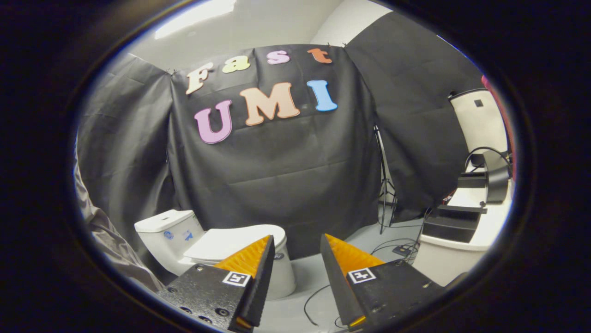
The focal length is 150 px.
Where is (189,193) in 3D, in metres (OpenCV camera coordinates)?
(-0.720, 0.178, 0.758)

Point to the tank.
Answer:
(166, 229)

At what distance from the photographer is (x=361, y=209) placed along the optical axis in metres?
1.04

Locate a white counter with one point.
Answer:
(450, 258)

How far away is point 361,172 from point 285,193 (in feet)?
1.78

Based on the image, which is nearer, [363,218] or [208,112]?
[208,112]

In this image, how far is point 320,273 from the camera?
0.59m

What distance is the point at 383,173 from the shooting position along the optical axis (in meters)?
1.04

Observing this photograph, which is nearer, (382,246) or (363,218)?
(382,246)

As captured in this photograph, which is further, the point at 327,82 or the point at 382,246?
the point at 327,82

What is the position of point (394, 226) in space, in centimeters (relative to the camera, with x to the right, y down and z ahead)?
(68.8, 47.7, 84.5)

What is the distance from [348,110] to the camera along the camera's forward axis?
91.9cm

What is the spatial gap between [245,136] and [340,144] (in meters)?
0.59

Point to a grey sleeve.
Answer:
[106, 240]

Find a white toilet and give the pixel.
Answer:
(194, 249)

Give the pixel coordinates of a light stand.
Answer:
(384, 185)

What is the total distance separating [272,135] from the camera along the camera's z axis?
87.1 cm

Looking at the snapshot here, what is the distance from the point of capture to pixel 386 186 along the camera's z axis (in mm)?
1048

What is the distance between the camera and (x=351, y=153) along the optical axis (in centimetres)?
91.9

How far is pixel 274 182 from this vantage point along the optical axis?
850mm

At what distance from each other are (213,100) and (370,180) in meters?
1.39

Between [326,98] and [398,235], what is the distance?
1.17 metres
